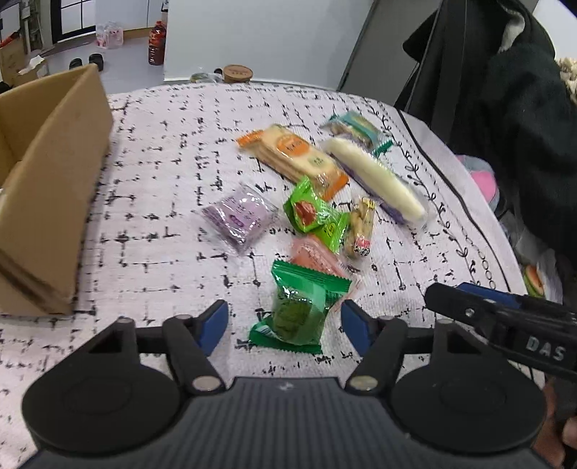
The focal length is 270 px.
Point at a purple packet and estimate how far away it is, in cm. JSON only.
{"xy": [238, 217], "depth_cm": 19.1}
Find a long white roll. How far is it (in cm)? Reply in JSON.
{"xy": [375, 177], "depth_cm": 23.9}
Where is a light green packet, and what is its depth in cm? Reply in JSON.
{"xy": [314, 213], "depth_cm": 20.3}
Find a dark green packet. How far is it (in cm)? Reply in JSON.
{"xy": [301, 307], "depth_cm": 14.9}
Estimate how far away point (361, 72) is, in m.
1.107
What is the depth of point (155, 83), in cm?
112.2
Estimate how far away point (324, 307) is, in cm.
15.4
